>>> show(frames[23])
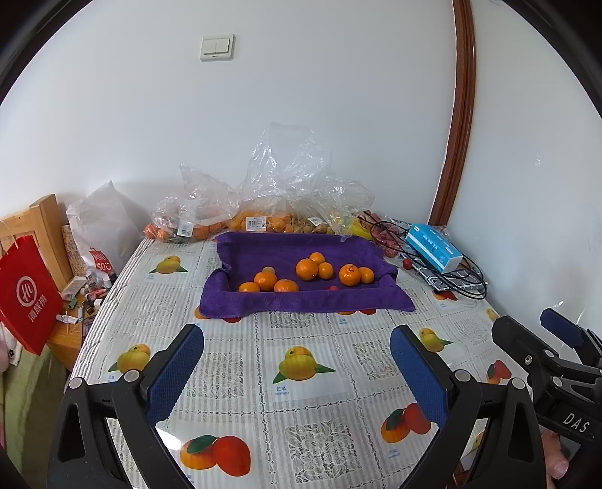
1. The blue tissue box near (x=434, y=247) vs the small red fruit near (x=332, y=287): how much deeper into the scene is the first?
Depth difference is 0.114 m.
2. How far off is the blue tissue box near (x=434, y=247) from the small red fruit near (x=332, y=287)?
About 0.325 m, straight-line.
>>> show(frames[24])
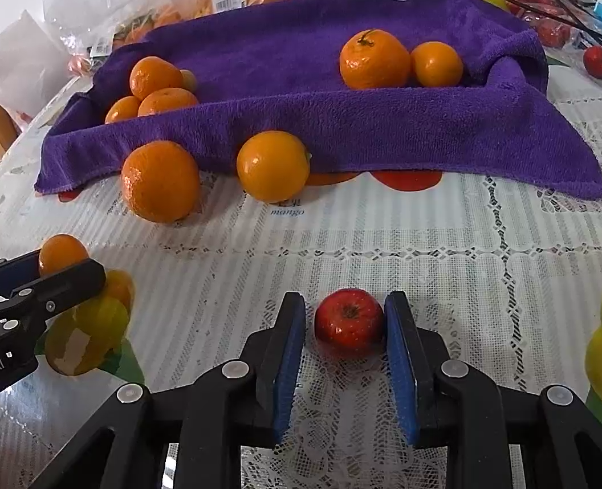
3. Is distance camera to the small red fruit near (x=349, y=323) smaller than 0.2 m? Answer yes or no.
Yes
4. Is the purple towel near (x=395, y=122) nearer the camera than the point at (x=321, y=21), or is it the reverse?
That would be the purple towel near (x=395, y=122).
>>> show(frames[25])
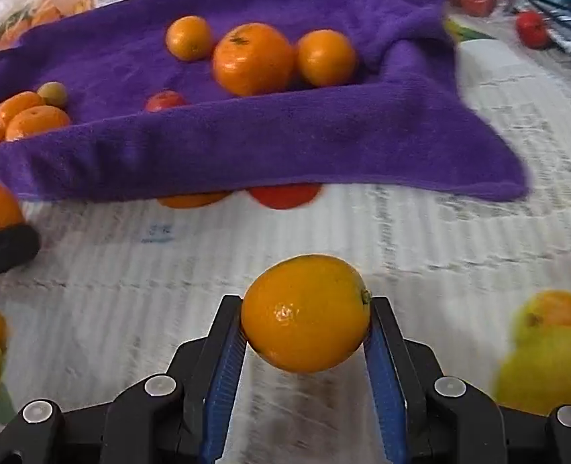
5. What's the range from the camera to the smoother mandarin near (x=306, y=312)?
The camera is 0.100 m from the smoother mandarin near (x=306, y=312).
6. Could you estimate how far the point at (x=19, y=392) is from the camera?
Around 0.135 m.
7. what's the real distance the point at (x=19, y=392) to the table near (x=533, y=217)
Just about 0.225 m.
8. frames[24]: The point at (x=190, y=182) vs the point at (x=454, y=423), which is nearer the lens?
The point at (x=454, y=423) sits closer.
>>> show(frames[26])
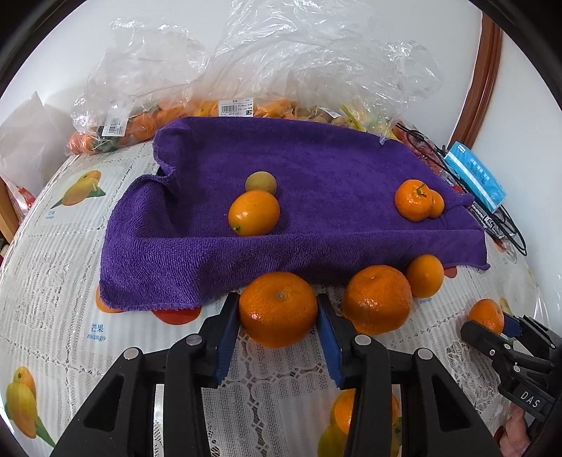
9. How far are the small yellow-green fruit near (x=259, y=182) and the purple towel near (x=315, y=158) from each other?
Somewhere around 0.119 m.
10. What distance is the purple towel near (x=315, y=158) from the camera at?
Its depth is about 0.253 m.
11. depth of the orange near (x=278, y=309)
Estimated at 0.095 m.
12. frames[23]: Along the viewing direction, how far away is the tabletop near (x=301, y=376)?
It's about 0.285 m away.
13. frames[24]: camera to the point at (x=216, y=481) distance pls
About 0.049 m.
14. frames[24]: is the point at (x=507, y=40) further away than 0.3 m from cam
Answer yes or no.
No
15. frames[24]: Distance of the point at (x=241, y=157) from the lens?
I'd estimate 0.159 m.
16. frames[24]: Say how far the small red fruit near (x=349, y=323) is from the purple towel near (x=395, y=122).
Around 0.095 m, point to point.
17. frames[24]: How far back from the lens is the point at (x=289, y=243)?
Maybe 0.156 m.
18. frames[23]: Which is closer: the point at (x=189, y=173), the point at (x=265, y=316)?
The point at (x=265, y=316).
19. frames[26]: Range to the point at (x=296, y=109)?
Estimated at 0.307 m.
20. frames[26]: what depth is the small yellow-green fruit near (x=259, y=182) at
0.169 m, roughly.
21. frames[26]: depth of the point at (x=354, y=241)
The point at (x=354, y=241) sits about 0.123 m away.
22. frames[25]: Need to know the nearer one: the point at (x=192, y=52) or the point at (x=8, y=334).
The point at (x=8, y=334) is nearer.
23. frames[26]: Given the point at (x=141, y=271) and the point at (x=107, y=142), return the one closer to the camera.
The point at (x=141, y=271), it seems.
